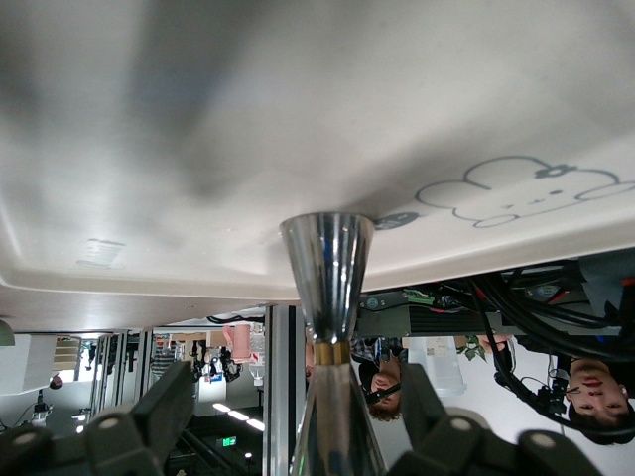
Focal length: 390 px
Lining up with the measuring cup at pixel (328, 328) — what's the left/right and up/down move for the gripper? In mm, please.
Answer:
The sideways and vertical offset from the gripper's axis to the measuring cup at pixel (328, 328) is 14 millimeters to the right and 30 millimeters up.
